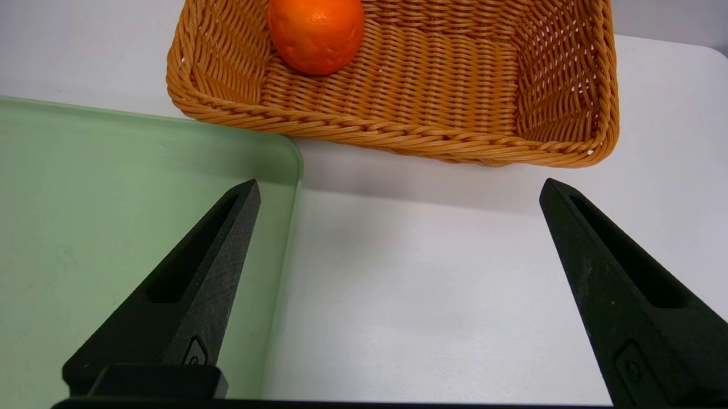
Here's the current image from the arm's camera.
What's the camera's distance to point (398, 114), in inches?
about 12.7 inches
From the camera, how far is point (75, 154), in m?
about 0.302 metres
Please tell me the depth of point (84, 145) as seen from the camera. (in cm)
about 30.5 centimetres
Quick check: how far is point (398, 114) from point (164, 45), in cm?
about 22.7 centimetres
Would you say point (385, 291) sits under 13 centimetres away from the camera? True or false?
false
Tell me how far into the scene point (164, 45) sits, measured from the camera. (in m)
about 0.339 metres
